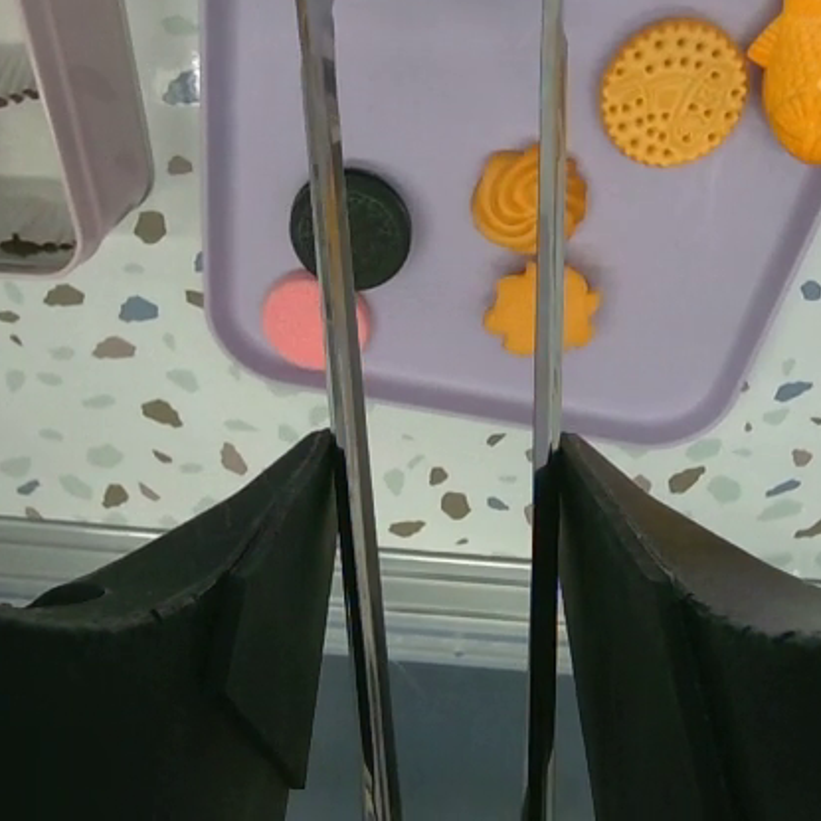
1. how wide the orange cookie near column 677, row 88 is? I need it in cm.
approximately 4.6 centimetres
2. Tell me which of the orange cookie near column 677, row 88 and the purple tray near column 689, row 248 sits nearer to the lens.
the orange cookie
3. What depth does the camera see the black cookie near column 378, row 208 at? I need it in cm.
approximately 28.3 centimetres
